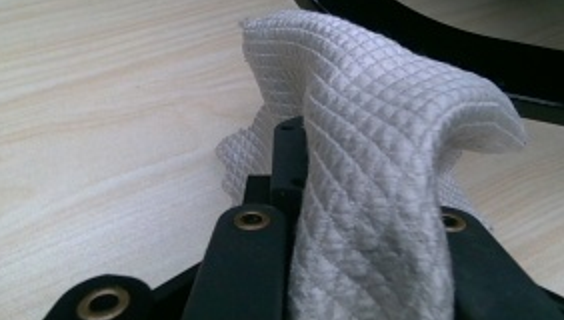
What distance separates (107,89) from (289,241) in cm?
16.7

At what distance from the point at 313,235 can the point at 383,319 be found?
0.054 ft

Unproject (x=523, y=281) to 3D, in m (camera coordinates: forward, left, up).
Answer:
(0.064, -0.035, -0.018)

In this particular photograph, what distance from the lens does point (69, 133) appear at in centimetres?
20.0

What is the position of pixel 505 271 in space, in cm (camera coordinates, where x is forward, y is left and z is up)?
(6.6, -3.4, -1.7)

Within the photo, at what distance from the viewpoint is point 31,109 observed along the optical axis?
8.10 inches

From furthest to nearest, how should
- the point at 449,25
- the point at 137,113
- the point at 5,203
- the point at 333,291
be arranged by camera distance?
the point at 449,25, the point at 137,113, the point at 5,203, the point at 333,291

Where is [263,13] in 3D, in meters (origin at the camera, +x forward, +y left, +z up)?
(0.239, 0.011, 0.082)

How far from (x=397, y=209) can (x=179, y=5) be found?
211mm

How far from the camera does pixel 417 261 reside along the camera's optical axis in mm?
65

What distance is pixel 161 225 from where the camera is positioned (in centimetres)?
18.0

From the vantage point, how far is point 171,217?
18.2cm

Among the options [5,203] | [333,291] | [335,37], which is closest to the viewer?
[333,291]

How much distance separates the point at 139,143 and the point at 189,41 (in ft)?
0.21

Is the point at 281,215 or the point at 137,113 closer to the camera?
the point at 281,215

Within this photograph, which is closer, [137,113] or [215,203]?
[215,203]

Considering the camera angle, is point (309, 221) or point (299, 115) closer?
point (309, 221)

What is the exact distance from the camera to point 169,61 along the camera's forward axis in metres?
0.22

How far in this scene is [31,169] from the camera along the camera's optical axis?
191mm

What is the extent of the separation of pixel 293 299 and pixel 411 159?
2.9 cm

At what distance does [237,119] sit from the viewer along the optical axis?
20.5 cm

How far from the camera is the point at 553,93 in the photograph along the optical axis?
0.20 meters

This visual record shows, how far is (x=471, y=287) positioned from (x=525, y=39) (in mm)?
219
